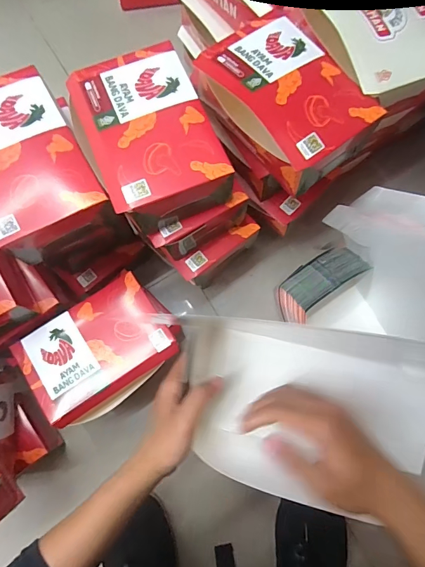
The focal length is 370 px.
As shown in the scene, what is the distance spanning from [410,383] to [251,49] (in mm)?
368

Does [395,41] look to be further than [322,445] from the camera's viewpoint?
Yes

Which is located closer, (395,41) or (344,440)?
(344,440)

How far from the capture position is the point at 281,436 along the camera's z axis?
31.3cm

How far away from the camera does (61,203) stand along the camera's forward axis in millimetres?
356

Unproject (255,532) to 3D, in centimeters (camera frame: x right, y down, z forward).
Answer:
(6.1, 35.1, 52.5)

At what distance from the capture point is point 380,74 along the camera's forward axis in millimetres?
382

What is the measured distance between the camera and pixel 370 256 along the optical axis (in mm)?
518

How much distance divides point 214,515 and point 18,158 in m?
0.525

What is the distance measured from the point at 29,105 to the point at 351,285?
1.579ft

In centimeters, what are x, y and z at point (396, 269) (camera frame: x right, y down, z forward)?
(24.6, -1.9, 50.0)

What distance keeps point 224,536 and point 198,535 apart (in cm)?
3.8

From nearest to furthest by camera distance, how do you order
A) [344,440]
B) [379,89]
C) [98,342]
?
1. [344,440]
2. [379,89]
3. [98,342]

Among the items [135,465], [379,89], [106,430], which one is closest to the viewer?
[135,465]

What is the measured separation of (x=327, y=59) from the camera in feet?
1.288

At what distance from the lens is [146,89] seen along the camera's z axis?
1.260 feet

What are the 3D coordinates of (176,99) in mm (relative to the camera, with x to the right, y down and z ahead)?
(-37, -188, 381)

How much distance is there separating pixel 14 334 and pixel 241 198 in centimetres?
32.0

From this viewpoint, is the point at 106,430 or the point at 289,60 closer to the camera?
the point at 289,60

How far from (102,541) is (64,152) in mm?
356

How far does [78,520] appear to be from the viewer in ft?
1.069

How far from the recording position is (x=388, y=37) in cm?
39.2

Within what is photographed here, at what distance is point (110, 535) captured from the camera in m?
0.319
